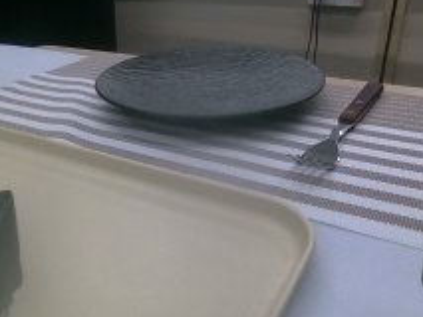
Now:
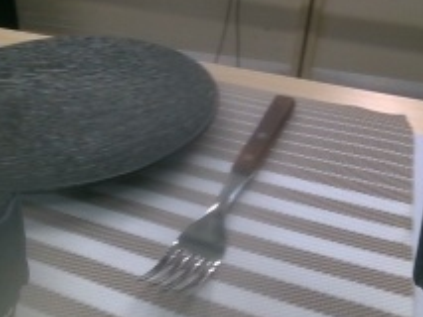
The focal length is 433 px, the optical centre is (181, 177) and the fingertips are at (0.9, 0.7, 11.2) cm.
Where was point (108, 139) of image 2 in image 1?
[242, 103]
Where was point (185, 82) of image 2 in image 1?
[296, 72]
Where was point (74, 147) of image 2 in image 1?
[219, 106]
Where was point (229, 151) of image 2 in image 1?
[333, 114]
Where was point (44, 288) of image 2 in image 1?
[218, 172]
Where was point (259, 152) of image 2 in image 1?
[358, 111]
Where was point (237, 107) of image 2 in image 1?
[333, 94]
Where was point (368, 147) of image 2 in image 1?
out of view
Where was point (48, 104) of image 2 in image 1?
[192, 86]
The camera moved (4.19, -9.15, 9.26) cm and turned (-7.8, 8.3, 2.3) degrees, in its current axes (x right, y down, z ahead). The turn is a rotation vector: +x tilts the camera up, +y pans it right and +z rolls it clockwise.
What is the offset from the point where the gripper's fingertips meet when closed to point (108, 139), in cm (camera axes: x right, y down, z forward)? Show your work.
In image 1: (242, 103)
Lens distortion: small
With the camera's turn undone = (242, 103) rotated by (7.8, -8.3, -2.3) degrees = (175, 40)
Shift in y = 40 - 139 = -99 px
Pixels from centre = 40 - 177 = -137 px
Depth = (focal length * move down - pixels from centre * move ahead) / shift = (433 * (-9.15) - (-137) * 9.26) / (-99) = (-3961.95 - (-1268.62)) / (-99) = -2693.33 / (-99) = 27.2 cm
Right of the camera = (x - centre x) * depth / focal length = (108 - 181) * 27.2 / 433 = -4.6 cm
Down from the camera = (y - centre y) * depth / focal length = (139 - 177) * 27.2 / 433 = -2.4 cm
Offset = (right, down, depth) - fingertips = (-4.6, -2.4, 27.2) - (0.9, 0.7, 11.2) = (-5.5, -3.1, 16.0) cm
Between the fingers? no
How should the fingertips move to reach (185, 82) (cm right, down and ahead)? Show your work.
In image 1: (296, 72)
Lens distortion: small
With the camera's turn undone = (296, 72) rotated by (7.8, -8.3, -2.3) degrees = (229, 7)
Shift in y = 7 - 82 = -75 px
Pixels from centre = 7 - 177 = -170 px
Depth = (focal length * move down - pixels from centre * move ahead) / shift = (433 * (-9.15) - (-170) * 9.26) / (-75) = (-3961.95 - (-1574.2)) / (-75) = -2387.75 / (-75) = 31.8 cm
Right of the camera = (x - centre x) * depth / focal length = (185 - 181) * 31.8 / 433 = 0.3 cm
Down from the camera = (y - centre y) * depth / focal length = (82 - 177) * 31.8 / 433 = -7.0 cm
Offset = (right, down, depth) - fingertips = (0.3, -7.0, 31.8) - (0.9, 0.7, 11.2) = (-0.6, -7.7, 20.6) cm
Between the fingers? no
